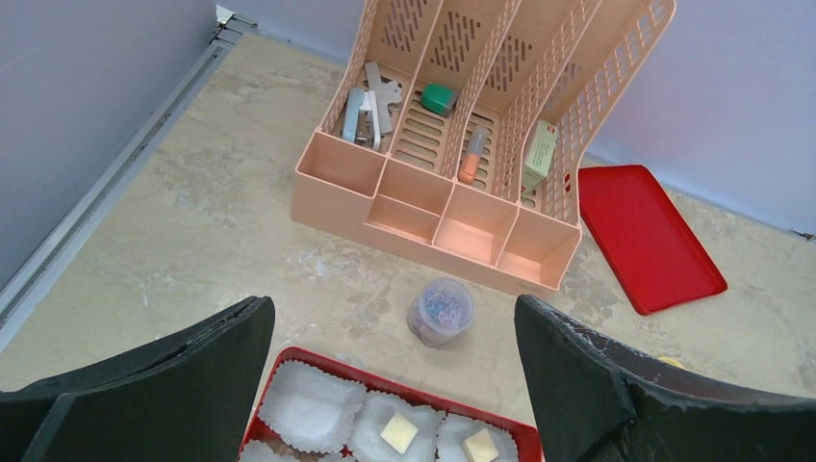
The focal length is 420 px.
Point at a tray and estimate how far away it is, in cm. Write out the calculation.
Position in the image: (661, 264)
Endpoints: (606, 167), (684, 303)
Size in pixels = √((684 - 606)² + (303 - 167)²) = 157 px
Real size ≈ 25.0 cm
Depth = focal length · real size / size in pixels = 420 · 25.0 / 157 = 66.9 cm
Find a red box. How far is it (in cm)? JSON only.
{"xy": [525, 433], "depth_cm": 38.5}
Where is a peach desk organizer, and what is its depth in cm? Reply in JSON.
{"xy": [539, 60], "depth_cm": 58.7}
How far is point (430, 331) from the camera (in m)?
0.419
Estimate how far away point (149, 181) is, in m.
0.453
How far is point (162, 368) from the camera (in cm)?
8.3
